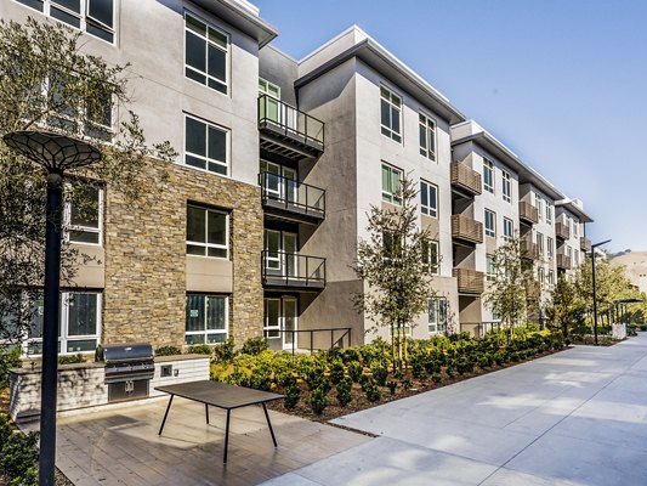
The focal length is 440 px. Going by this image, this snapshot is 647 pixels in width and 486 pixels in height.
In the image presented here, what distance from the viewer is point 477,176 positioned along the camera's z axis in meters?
25.1

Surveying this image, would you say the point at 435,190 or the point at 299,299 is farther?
the point at 435,190

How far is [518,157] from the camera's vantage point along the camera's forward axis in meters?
29.8

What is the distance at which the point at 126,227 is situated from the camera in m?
12.0

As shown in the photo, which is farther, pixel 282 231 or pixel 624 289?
pixel 624 289

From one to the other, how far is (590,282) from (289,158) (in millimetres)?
21294

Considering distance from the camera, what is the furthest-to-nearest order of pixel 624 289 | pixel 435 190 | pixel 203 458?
pixel 624 289
pixel 435 190
pixel 203 458

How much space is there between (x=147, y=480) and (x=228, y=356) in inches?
334

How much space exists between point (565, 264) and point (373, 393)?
121 ft

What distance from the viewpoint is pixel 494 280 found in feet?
65.2

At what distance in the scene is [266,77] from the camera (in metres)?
18.6

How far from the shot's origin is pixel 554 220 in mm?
38710

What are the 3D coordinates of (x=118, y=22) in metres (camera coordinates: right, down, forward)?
(-5.81, -6.25, 12.56)

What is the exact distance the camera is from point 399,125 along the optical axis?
20163 mm

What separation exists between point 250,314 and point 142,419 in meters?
7.34

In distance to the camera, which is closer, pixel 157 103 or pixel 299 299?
pixel 157 103

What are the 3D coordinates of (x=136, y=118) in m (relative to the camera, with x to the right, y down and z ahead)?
(-2.72, -1.81, 6.45)

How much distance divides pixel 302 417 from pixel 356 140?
1215cm

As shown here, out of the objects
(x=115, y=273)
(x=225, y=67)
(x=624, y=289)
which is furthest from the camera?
(x=624, y=289)

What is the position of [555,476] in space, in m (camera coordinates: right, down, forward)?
(2.72, 2.74, 5.05)

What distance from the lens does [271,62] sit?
19.0 metres

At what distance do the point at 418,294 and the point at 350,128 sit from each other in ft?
27.9

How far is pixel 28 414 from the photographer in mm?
7399
